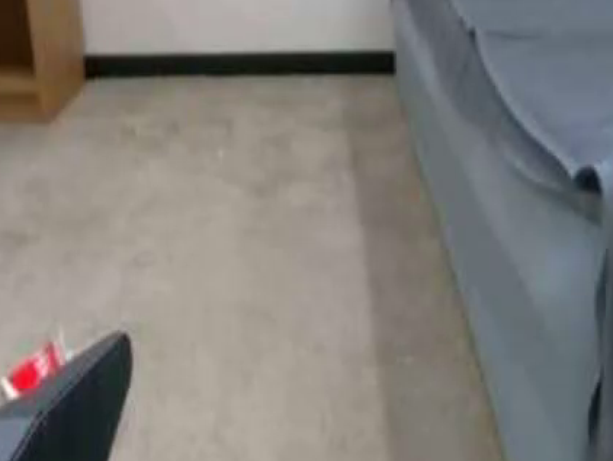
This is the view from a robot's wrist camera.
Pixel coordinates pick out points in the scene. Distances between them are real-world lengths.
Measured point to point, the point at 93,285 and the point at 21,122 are 0.72 metres apart.
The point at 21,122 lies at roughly 1.64 metres from the camera.
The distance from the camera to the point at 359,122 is 1.61 metres.
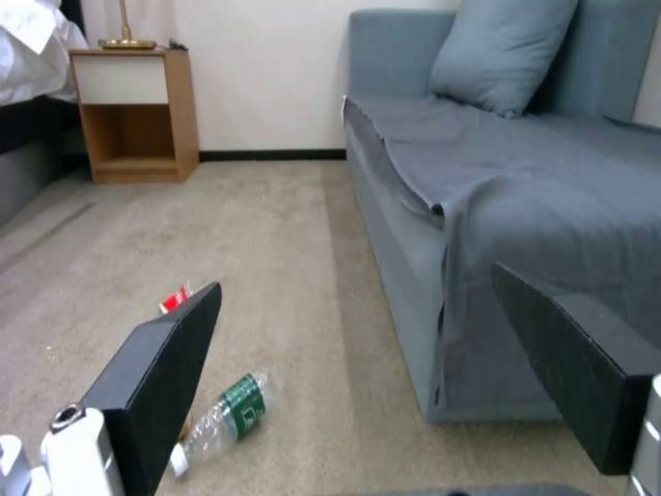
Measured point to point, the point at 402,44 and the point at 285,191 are 0.77 metres apart.
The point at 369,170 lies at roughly 0.89 metres from the camera.
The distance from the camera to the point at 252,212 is 1.31 metres.
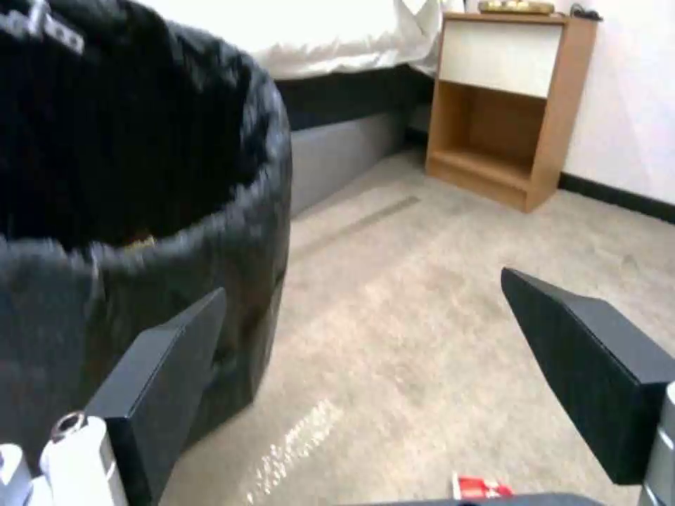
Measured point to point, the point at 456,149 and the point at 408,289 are 0.78 metres apart.
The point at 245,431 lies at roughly 0.49 metres from the camera.
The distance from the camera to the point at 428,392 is 0.56 metres.
